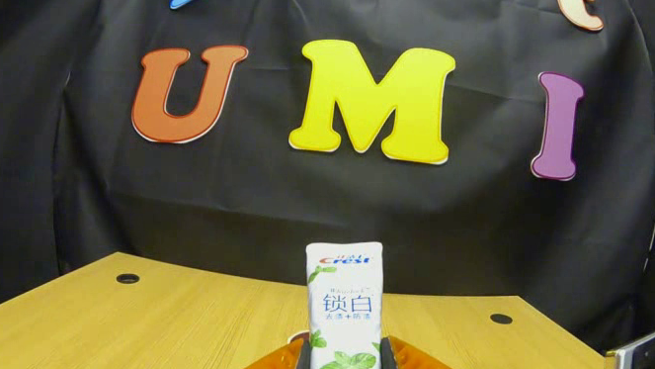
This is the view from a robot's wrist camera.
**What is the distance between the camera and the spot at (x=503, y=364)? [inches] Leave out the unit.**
14.3

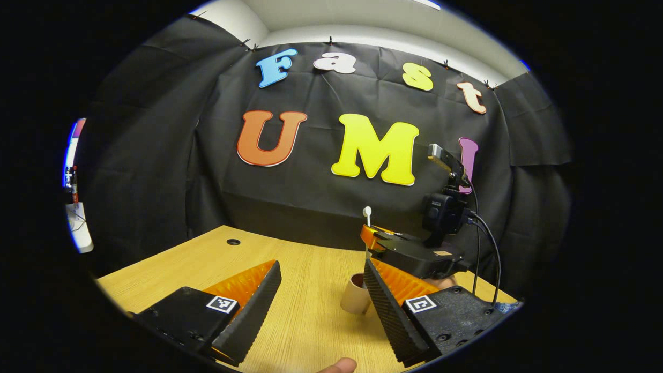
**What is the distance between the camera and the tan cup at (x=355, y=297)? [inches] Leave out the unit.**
10.6

